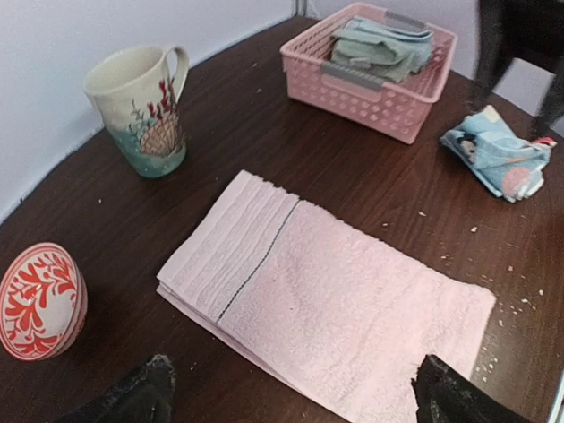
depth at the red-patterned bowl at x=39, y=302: 0.237 meters
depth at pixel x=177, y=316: 0.256 meters
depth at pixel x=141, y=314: 0.256 meters
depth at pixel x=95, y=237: 0.304 meters
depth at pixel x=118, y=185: 0.345 meters
